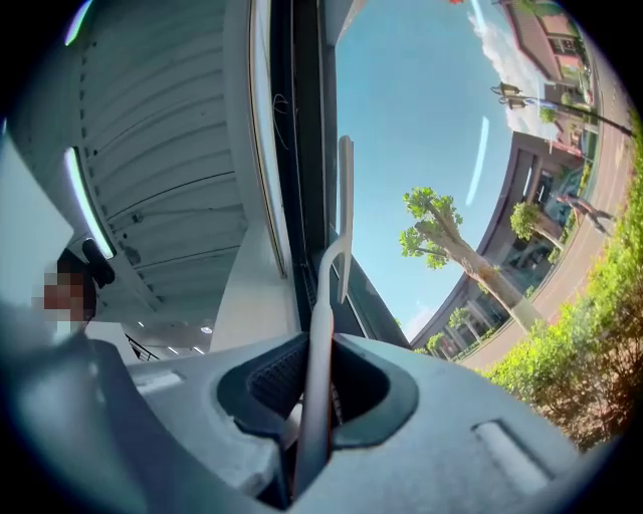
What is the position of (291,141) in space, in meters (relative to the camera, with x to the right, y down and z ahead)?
(-0.058, -0.226, 0.241)

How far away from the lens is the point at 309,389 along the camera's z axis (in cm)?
7.7

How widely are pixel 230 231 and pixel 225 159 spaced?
0.637 m

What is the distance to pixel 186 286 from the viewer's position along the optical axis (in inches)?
58.11

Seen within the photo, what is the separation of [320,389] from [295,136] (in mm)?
350

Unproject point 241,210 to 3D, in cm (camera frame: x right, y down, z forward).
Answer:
(-71.4, -44.2, 121.1)

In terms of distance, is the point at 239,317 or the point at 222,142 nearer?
the point at 239,317

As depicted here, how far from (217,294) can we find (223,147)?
1.608 m

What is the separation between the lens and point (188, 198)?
1.007m

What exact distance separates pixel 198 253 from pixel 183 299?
2.799 feet

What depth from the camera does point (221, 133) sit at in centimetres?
81.5

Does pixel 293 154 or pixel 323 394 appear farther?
pixel 293 154

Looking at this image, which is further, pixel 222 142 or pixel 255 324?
pixel 222 142

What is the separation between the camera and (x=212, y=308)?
1.737 meters

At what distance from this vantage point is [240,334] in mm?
316

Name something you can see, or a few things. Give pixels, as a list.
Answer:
- blade (347, 216)
- shaft (323, 300)

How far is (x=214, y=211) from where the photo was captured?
3.752 ft

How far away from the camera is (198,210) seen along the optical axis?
1.093 metres
